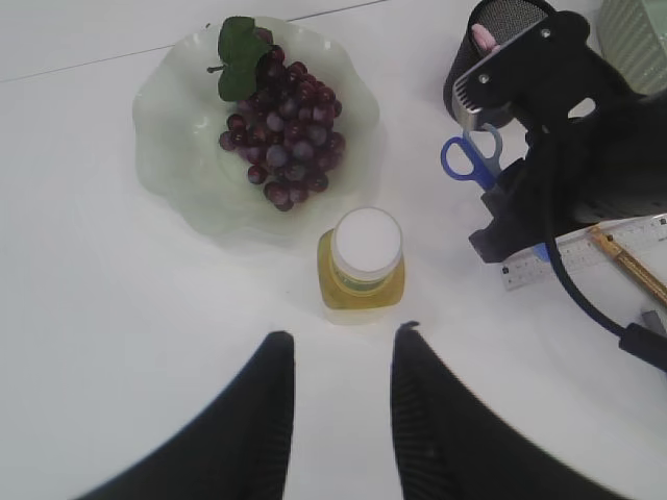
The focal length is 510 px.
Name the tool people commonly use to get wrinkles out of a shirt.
An iron
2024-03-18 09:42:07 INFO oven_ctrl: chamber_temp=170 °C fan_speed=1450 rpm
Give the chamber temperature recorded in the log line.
170 °C
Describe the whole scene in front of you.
A white table is seen from above, with a pale bowl of dark grapes and a white-capped container of yellowish contents on it. On the right, a black device with a cable partly hides some blue-handled scissors, a ruler and other stationery, near a black mesh holder. Two dark, blurry gripper fingers reach in from the bottom edge.
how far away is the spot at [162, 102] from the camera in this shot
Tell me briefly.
Close to 47.8 cm.
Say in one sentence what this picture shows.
It shows a gripper over a white table that holds a bowl of grapes, a container with a white lid, and some stationery partly hidden by a black device.
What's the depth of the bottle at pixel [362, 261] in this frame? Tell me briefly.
I'd say 27.8 cm.
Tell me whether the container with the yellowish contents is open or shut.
Shut
